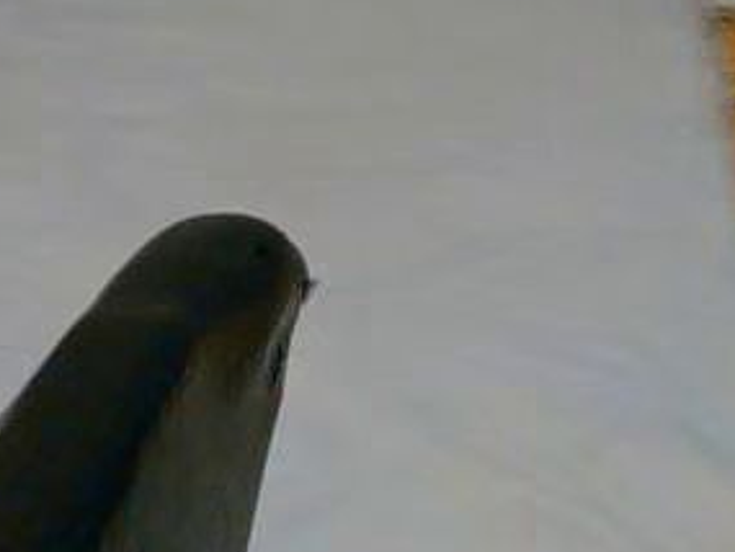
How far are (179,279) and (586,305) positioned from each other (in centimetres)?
40.6

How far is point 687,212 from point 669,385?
151 millimetres

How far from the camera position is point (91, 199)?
22.39 inches

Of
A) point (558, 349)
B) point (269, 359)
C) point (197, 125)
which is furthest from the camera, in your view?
point (197, 125)

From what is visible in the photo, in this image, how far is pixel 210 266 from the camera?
0.090 m

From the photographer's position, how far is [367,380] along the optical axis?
17.17 inches

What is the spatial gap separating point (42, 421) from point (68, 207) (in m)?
0.509

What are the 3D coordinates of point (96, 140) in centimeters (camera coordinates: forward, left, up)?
(62.7, 15.2, 7.8)

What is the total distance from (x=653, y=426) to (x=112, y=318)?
35.5 centimetres

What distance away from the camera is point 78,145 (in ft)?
2.036

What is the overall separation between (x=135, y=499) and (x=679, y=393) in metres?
0.383

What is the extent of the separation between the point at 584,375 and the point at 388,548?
11.9 cm

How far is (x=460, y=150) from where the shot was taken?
2.018 ft

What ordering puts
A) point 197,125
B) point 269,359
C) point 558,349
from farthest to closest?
point 197,125
point 558,349
point 269,359

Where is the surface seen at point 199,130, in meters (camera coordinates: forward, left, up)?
(0.639, 0.098, 0.086)

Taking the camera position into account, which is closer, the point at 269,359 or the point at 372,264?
the point at 269,359

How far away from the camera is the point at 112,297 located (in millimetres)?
85

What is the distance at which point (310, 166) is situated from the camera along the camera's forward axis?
60.0 cm

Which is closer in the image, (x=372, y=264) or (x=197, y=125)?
(x=372, y=264)

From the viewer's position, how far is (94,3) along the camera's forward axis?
83.6cm

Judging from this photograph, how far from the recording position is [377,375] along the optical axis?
439 millimetres

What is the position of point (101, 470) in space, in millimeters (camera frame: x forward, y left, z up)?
(66, 15, -11)
